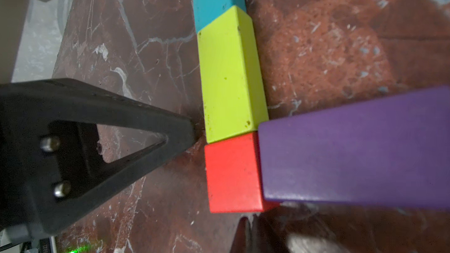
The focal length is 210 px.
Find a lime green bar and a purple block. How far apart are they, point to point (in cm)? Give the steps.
Lime green bar: pixel (234, 102), depth ≈ 9.6 cm
Purple block: pixel (384, 151), depth ≈ 6.0 cm
Gap across the image ≈ 4.7 cm
Depth gap = 9.6 − 6.0 = 3.6 cm
Total distance = √(gap across the image² + depth gap²) = √(4.7² + 3.6²) = 5.9 cm
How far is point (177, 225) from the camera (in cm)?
13.2
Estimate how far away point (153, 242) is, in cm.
14.5
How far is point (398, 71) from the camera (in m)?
0.073
